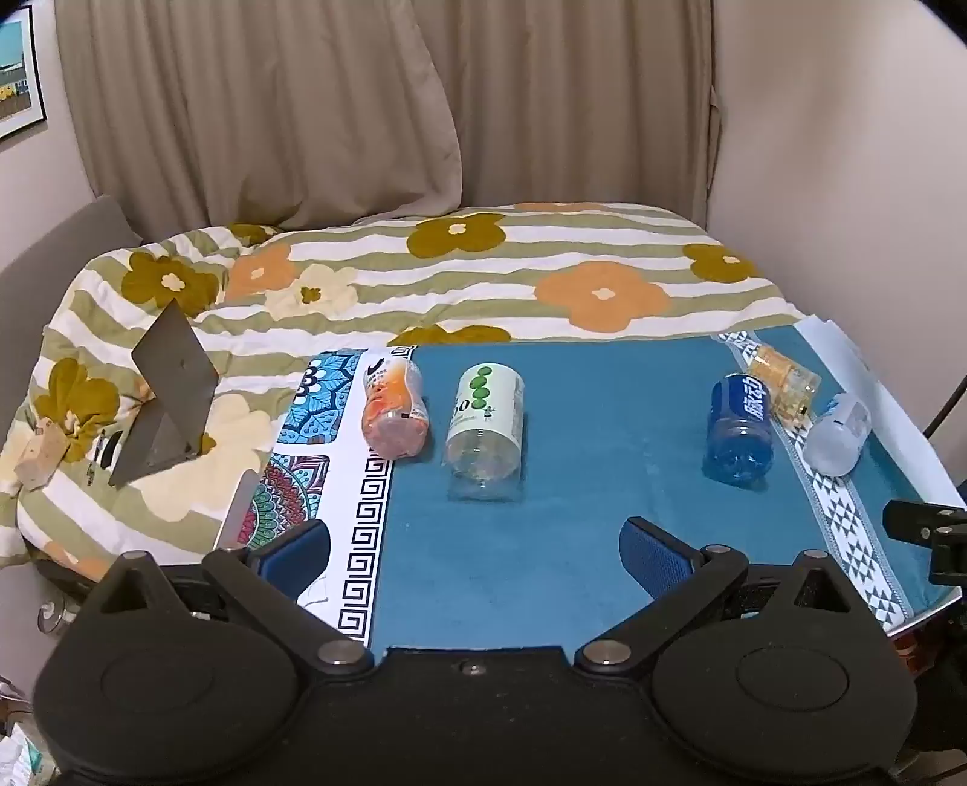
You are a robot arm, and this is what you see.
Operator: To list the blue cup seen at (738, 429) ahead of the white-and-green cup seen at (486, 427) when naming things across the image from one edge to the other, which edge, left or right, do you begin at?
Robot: right
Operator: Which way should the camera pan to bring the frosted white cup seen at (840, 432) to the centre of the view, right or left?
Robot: right
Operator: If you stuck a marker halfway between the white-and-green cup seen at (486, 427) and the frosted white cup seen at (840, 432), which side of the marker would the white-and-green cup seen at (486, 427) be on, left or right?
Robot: left
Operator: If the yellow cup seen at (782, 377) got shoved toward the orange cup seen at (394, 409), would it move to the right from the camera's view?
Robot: no
